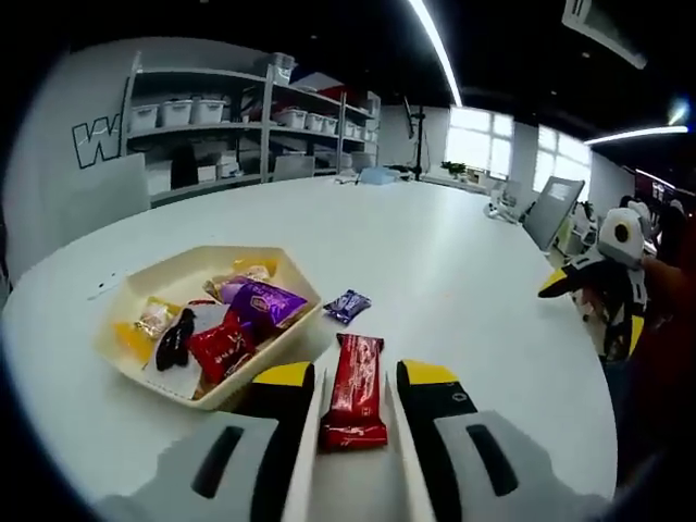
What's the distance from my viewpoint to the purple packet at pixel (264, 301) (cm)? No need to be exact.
14 centimeters
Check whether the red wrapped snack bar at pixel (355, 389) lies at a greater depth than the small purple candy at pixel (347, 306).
no
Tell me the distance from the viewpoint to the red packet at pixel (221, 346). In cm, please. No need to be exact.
11 centimeters
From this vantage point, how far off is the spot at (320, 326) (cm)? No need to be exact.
19 centimeters
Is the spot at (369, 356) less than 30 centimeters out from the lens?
yes
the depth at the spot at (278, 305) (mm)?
145 millimeters
